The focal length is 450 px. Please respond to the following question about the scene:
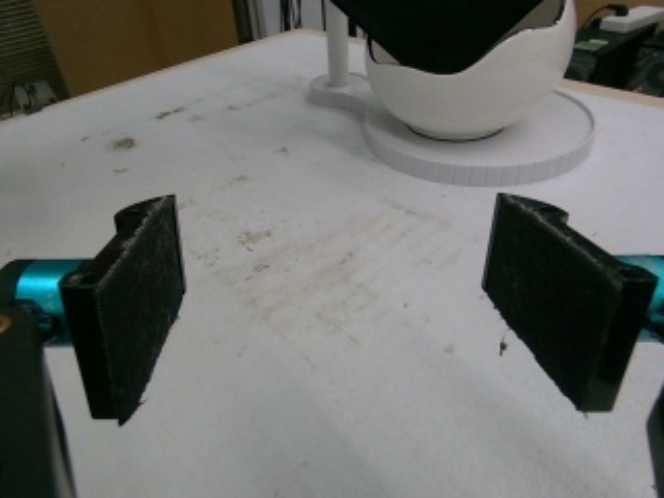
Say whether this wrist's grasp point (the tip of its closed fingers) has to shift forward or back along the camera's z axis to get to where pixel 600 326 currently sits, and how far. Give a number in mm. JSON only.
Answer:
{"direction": "back", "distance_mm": 36}

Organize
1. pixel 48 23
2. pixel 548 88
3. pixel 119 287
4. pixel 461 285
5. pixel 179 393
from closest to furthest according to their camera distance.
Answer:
pixel 119 287
pixel 179 393
pixel 461 285
pixel 548 88
pixel 48 23

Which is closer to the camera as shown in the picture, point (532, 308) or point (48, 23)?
point (532, 308)

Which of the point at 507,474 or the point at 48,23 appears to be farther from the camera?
the point at 48,23

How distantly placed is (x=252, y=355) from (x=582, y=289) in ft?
0.502

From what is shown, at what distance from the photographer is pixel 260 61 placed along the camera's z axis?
1.867 feet

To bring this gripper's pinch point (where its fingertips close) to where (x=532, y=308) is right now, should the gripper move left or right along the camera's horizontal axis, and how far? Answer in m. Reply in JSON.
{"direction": "right", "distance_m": 0.041}

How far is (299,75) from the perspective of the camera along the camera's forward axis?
1.683 feet

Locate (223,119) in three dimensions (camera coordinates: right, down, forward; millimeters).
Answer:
(-106, -126, 429)

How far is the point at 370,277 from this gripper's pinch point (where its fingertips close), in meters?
0.130

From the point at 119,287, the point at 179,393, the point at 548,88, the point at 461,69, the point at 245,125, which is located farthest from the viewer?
the point at 245,125

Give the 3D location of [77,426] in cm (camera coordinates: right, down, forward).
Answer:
(-10.8, 7.5, 18.2)

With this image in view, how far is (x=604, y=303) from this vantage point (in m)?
0.076

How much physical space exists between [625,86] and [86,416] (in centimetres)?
178.0

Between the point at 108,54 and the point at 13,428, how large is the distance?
6.363 feet

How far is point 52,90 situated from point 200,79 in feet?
6.182

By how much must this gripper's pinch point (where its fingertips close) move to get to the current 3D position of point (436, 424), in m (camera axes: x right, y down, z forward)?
(0.039, 0.059, 0.062)

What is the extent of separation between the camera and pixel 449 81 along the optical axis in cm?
27.7

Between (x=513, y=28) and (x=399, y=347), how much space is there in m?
0.200

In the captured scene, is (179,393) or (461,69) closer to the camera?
(179,393)

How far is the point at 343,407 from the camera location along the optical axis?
0.597 feet

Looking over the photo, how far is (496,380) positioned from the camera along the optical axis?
7.39 inches

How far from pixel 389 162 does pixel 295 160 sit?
7.3cm

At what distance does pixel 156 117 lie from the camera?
44.6 centimetres

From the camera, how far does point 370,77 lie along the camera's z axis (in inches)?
12.79

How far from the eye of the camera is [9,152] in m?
0.407

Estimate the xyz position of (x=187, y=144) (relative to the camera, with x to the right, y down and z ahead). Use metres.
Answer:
(-0.128, -0.093, 0.391)
